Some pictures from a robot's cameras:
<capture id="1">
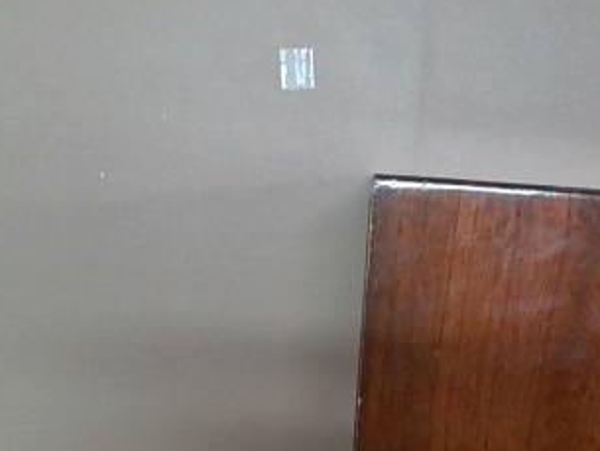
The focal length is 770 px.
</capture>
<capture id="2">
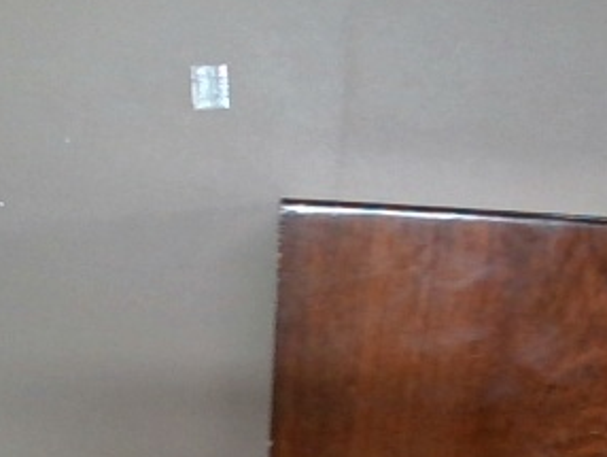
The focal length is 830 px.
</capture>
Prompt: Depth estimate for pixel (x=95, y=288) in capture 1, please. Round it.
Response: 60 cm

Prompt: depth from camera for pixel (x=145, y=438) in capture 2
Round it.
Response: 59 cm

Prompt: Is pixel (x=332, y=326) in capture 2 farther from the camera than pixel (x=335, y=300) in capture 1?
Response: nope

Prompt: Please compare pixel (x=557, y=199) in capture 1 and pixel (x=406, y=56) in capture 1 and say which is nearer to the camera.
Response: pixel (x=557, y=199) in capture 1

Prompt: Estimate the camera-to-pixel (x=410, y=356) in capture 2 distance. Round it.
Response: 38 cm

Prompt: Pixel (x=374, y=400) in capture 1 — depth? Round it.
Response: 38 cm

